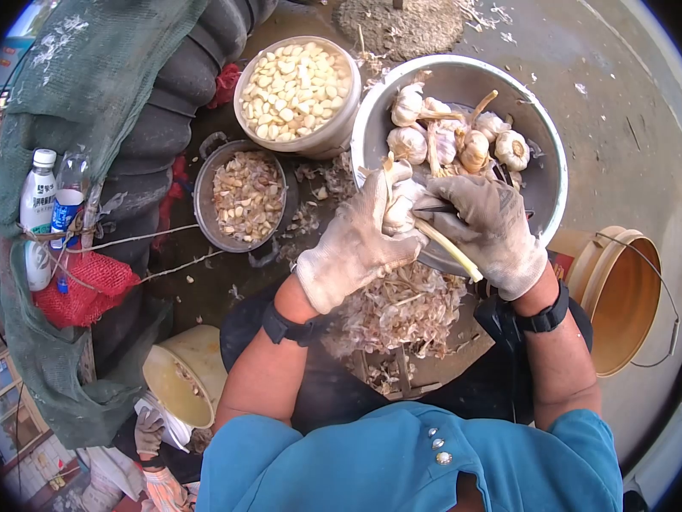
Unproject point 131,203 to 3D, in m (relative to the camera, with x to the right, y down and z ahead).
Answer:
(-0.420, -0.108, 0.391)

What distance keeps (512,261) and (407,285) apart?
43.0cm

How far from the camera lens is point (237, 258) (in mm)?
806

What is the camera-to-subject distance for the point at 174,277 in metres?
0.878

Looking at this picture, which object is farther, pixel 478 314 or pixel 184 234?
pixel 184 234

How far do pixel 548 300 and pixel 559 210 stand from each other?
16.8cm

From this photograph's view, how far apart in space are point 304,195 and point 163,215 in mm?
518

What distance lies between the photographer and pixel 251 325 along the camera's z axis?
1.019ft

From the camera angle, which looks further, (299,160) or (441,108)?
(299,160)

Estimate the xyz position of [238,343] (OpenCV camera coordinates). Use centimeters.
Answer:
(-12.7, 10.8, 29.6)

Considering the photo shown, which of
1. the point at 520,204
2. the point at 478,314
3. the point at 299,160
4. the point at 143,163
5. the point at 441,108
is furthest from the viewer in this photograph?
the point at 299,160

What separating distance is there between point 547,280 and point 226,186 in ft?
2.388

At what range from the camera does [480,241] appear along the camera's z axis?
0.630 feet

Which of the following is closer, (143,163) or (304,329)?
(304,329)

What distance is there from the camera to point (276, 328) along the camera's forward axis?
0.236 metres

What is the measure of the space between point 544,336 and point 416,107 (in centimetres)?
32.4

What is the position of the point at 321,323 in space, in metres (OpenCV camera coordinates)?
(-0.021, 0.069, 0.263)

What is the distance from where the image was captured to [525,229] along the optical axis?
0.187m

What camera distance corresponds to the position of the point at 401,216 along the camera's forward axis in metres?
0.238

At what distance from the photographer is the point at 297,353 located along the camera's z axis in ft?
0.845

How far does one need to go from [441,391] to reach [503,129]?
0.438 metres

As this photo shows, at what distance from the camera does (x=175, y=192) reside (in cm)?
76.3

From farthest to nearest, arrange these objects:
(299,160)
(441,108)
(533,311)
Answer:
(299,160) → (441,108) → (533,311)
